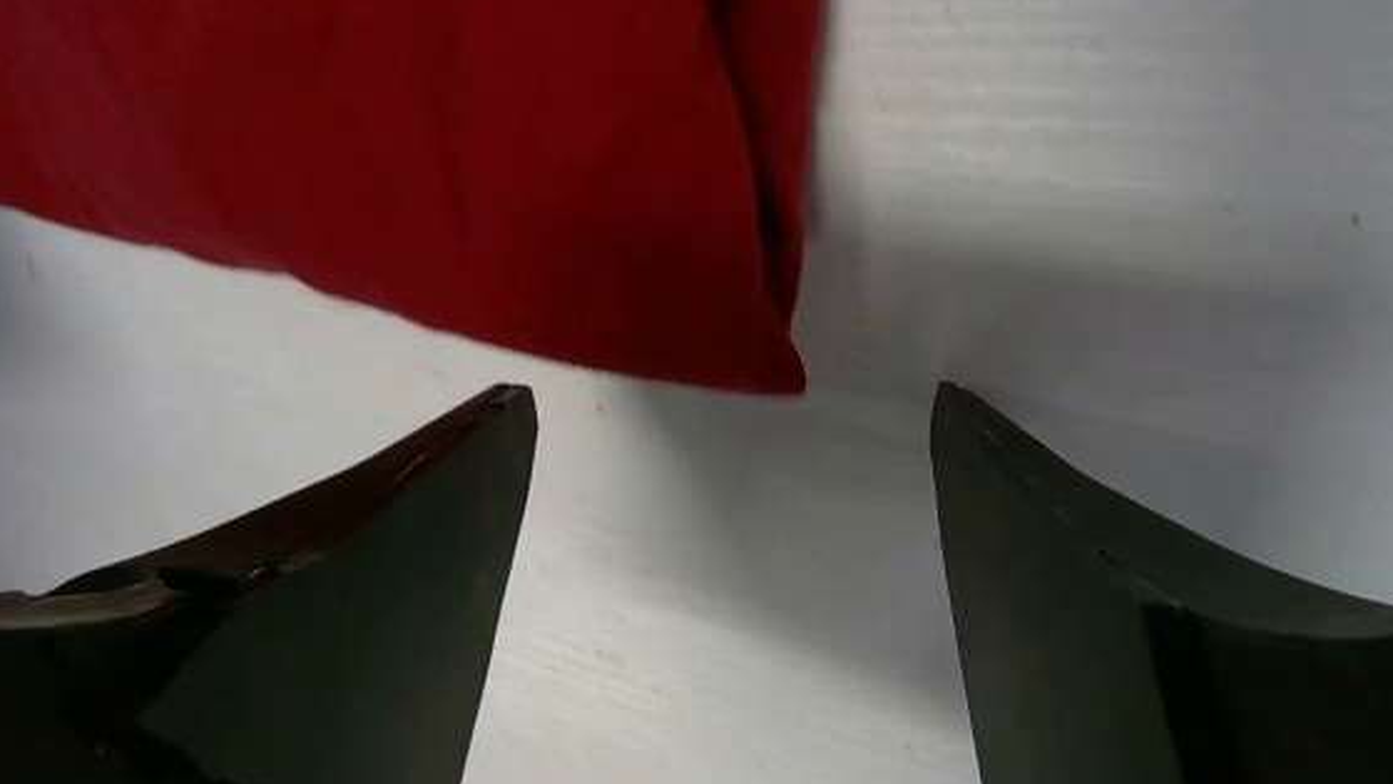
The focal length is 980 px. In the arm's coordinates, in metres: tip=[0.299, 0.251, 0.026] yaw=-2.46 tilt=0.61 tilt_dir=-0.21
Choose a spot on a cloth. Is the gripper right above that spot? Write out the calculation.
Cloth: pixel (404, 3)
Where the gripper would land: (730, 414)
Error right in the image ≈ -0.046 m
Error up in the image ≈ 0.059 m
Image right, in the arm's axes = (cos(yaw), sin(yaw)) = (cos(-2.46), sin(-2.46)) = (-0.777, -0.630)
Image up, in the arm's axes = (-sin(yaw), cos(yaw)) = (0.630, -0.777)
Move = error right × image right + error up × image up = -0.046 × (-0.777, -0.630) + 0.059 × (0.630, -0.777) = (0.073, -0.017) m
Goal = tip + move = (0.299, 0.251) + (0.073, -0.017) = (0.372, 0.234) m
Length of the move = √(0.073² + (-0.017)²) = 0.075 m
Lined up (within 0.02 m)? 0.075 ≥ 0.02, so no
